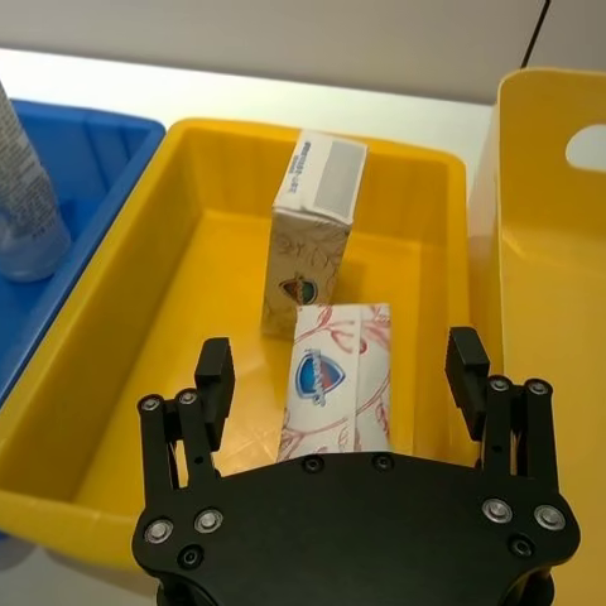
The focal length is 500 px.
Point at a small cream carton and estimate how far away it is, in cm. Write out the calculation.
Location: (316, 201)
Endpoints: (272, 229), (345, 244)
Size in pixels = √((345 - 272)² + (244 - 229)²) = 75 px
Physical size ≈ 3.0 cm
Depth = focal length · physical size / size in pixels = 500 · 3.0 / 75 = 20.0 cm
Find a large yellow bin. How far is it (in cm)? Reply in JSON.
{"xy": [172, 280], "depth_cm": 30.4}
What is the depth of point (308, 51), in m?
0.433
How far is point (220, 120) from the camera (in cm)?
29.4
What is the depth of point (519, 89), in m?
0.262
